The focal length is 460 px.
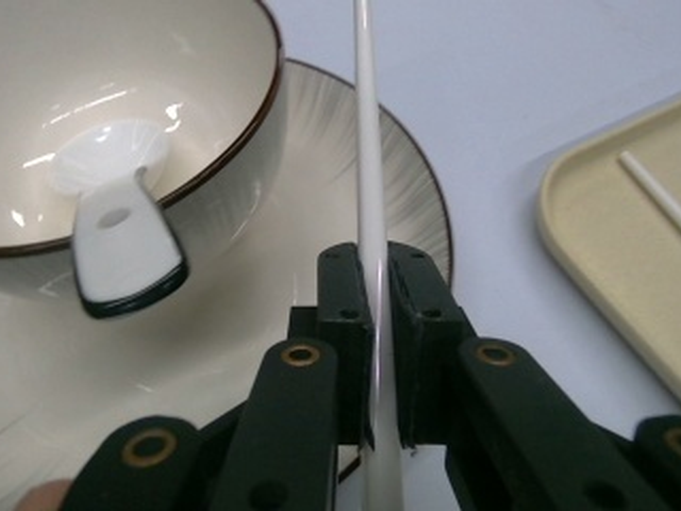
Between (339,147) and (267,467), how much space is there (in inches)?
5.87

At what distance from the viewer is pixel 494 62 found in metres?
0.231

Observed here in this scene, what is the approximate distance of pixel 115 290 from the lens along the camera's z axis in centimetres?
7.1

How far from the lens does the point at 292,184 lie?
0.600 feet

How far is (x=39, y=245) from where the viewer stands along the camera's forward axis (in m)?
0.092

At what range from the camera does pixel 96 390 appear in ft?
0.473

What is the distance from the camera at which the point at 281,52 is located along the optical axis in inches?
4.91

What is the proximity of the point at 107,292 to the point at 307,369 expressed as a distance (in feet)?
0.111

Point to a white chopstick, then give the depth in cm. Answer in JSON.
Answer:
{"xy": [367, 201], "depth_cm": 11.5}

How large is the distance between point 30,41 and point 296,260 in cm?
11.3

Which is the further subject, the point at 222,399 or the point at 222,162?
the point at 222,399

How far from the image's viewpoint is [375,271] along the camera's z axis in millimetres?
97

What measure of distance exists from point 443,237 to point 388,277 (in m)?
0.054

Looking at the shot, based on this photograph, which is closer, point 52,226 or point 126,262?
point 126,262

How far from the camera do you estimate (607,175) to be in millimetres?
192

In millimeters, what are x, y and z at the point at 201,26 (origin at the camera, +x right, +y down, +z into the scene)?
(-47, -77, 152)

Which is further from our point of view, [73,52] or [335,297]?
[73,52]

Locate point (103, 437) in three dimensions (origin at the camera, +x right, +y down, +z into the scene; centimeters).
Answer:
(-7.2, 5.5, 13.6)
